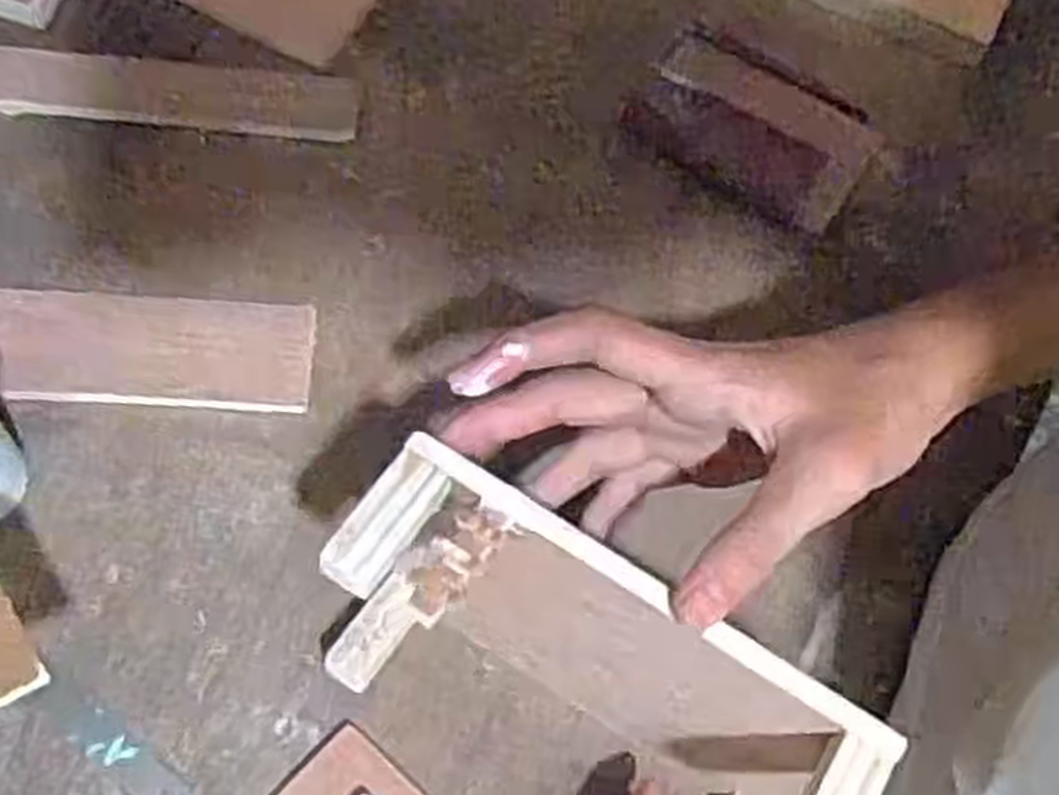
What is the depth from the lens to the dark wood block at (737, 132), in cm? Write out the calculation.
Edges: (647, 73), (852, 190)
True span parallel to the image plane ≈ 11.2 cm
Span in the image = √((852 − 647)² + (190 − 73)²) = 236 px
Focal length ≈ 1090 px
Depth = focal length × true span / span in the image = 1090 × 11.2 / 236 = 51.7 cm
